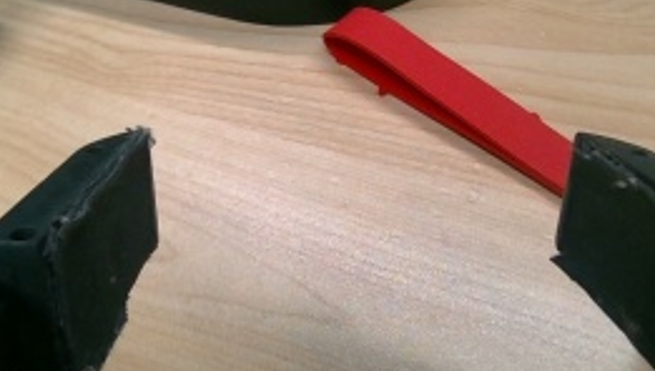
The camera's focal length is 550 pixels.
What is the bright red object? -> It looks like a long, narrow red band or strap folded into a loop.
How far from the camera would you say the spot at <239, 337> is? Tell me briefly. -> 0.138 metres from the camera.
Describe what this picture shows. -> A folded red band-like object lies on a light wooden surface, with two dark gripper fingers at the left and right and part of a dark object at the top edge.
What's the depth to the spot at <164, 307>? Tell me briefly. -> About 0.143 metres from the camera.
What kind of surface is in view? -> It is a light-coloured surface with a wood grain.
